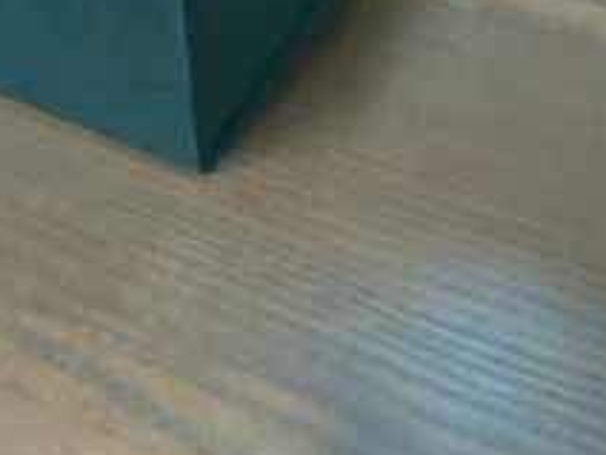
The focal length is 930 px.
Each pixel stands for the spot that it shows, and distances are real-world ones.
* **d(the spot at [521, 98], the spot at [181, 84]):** 4.3 in
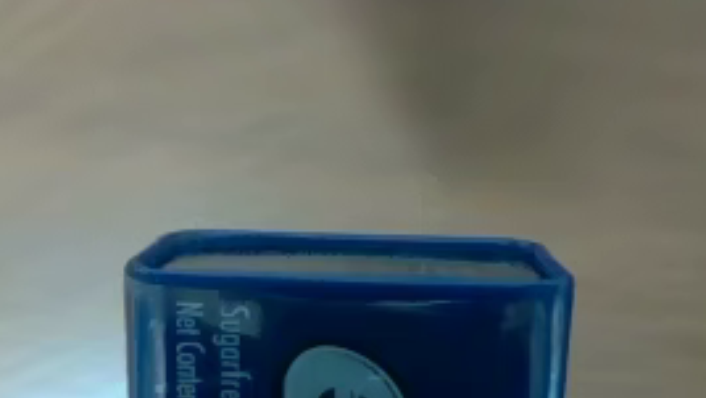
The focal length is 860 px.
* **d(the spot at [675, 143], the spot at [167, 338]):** 8.3 in
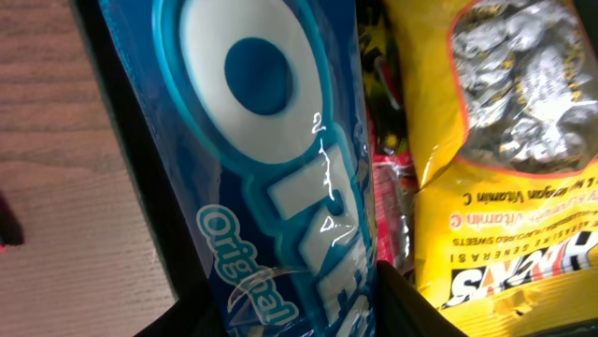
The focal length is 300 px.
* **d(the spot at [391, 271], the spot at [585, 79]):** 4.5 in
